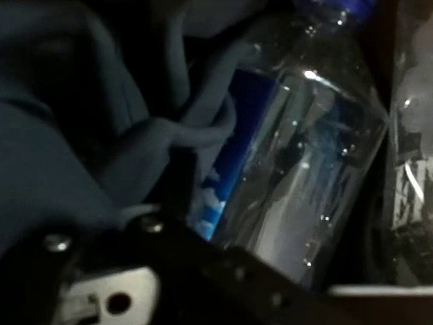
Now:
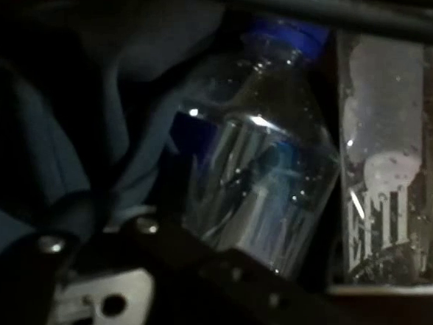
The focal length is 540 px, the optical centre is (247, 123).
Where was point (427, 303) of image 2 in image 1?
on the gripper
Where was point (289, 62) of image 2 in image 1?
[339, 22]
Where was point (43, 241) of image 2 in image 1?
on the gripper
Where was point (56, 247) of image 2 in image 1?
on the gripper
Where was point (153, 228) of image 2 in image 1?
on the gripper
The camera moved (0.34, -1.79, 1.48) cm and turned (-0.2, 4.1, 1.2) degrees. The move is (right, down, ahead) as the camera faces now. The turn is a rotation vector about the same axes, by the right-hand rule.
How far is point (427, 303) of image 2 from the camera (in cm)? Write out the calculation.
Same point in image 1: it moves with the camera, so can't triangulate
Estimated depth ~ 9.5 cm
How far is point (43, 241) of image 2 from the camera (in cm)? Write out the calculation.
Same point in image 1: it moves with the camera, so can't triangulate
Estimated depth ~ 10.7 cm
